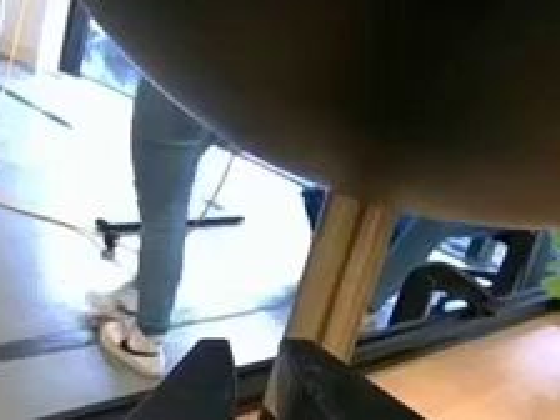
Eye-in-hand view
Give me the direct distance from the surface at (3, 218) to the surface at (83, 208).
~0.383 metres
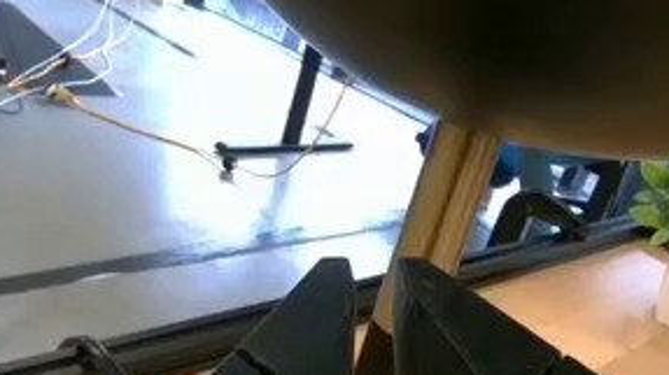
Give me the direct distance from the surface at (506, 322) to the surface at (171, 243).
~2.334 metres
